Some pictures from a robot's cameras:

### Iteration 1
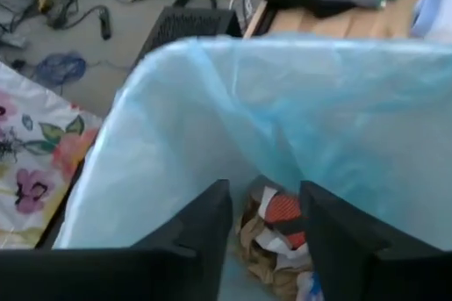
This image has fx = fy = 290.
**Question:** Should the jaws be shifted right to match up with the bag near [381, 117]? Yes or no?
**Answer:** Yes


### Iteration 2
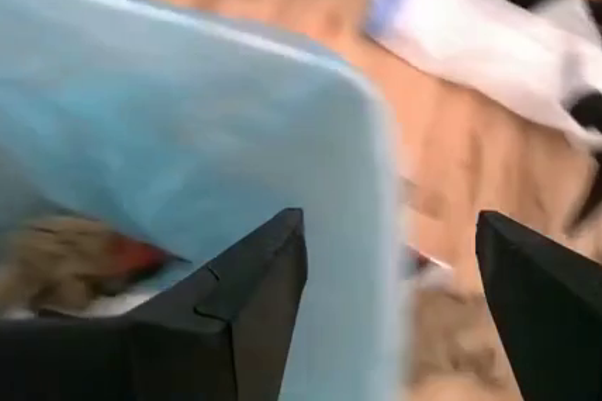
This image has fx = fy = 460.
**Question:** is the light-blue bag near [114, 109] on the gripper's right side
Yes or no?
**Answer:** No


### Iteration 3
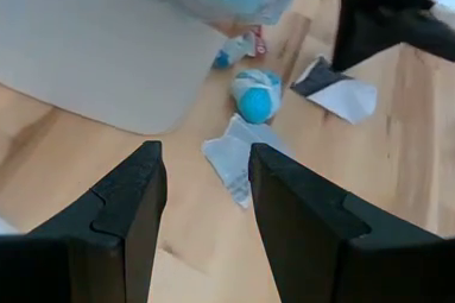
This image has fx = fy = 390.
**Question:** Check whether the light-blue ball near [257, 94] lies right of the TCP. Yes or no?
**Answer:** Yes


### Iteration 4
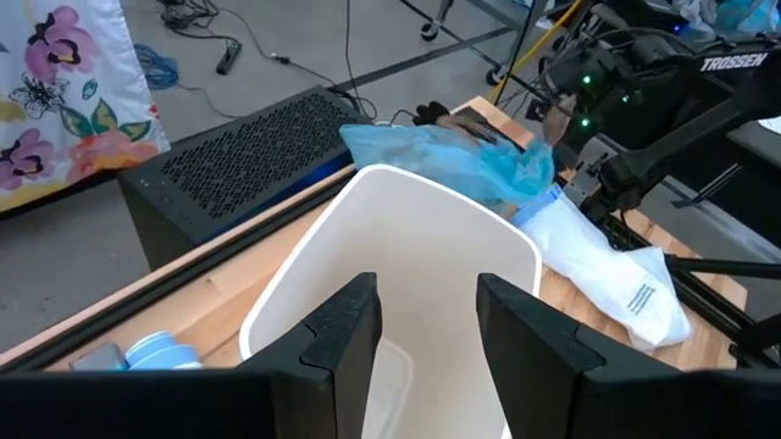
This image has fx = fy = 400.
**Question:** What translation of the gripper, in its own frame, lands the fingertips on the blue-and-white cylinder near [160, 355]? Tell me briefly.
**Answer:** Move 27.1 cm to the left, 23.1 cm down and 26.2 cm forward.

